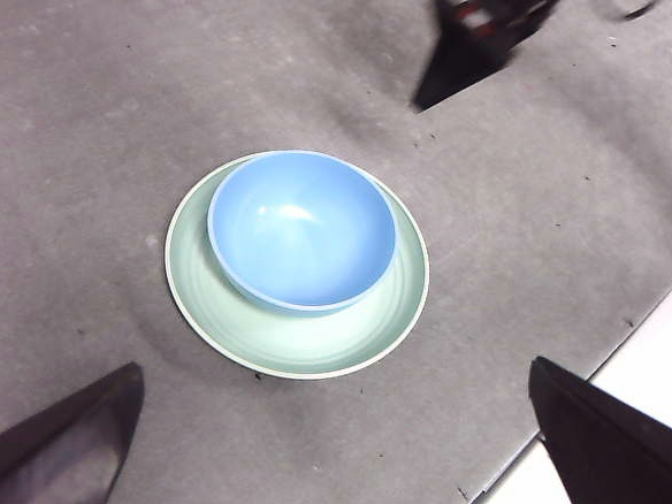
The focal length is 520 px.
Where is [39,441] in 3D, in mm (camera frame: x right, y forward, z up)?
(-49, 87, -31)

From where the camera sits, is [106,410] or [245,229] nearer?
[106,410]

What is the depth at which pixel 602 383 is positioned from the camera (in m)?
0.418

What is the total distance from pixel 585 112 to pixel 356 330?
0.399 meters

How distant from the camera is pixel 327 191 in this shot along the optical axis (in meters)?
0.423

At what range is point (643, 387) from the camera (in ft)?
1.387

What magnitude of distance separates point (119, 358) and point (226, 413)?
0.082 m

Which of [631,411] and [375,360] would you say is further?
[375,360]

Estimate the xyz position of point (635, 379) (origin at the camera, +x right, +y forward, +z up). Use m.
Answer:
(0.243, 0.425, -0.103)

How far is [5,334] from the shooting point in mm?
351

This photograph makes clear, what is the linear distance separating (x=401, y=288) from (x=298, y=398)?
0.381 ft

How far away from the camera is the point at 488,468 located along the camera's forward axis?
0.366m

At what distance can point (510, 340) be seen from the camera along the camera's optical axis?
42.3 centimetres

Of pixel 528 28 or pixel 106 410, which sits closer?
pixel 106 410

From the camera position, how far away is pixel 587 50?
0.661 m

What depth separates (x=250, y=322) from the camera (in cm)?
38.4

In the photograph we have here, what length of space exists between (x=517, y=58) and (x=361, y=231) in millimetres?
357

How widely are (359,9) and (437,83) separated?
271 mm

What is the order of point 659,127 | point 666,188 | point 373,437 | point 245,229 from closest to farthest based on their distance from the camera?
point 373,437 → point 245,229 → point 666,188 → point 659,127

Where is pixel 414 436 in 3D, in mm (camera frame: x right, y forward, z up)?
(55, 368, -130)

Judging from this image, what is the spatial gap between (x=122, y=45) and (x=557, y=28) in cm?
52.6

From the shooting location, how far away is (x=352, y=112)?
20.57 inches

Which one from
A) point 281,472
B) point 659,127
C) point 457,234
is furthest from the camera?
point 659,127
